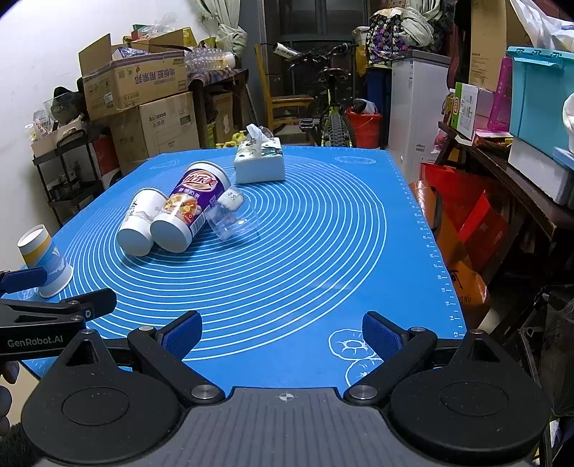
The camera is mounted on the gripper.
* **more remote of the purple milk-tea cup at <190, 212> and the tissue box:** the tissue box
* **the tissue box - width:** 8.3 centimetres
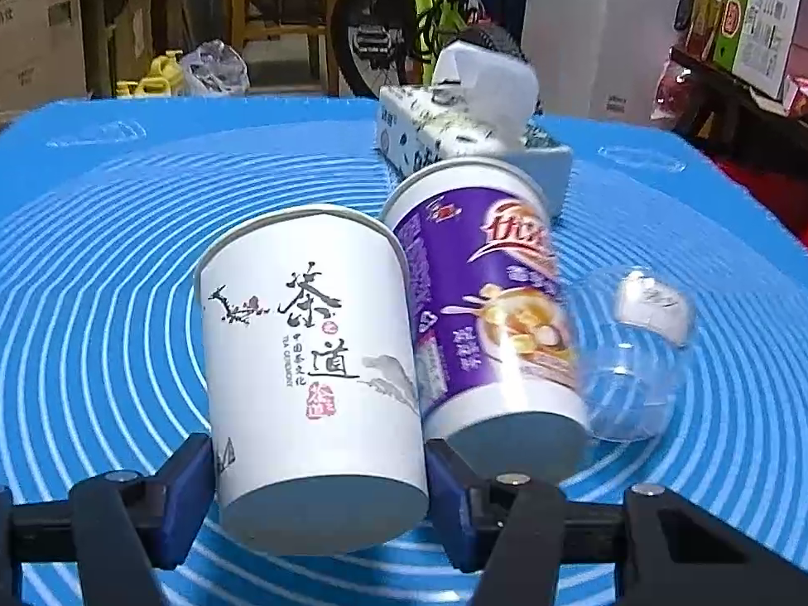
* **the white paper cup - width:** 4.9 centimetres
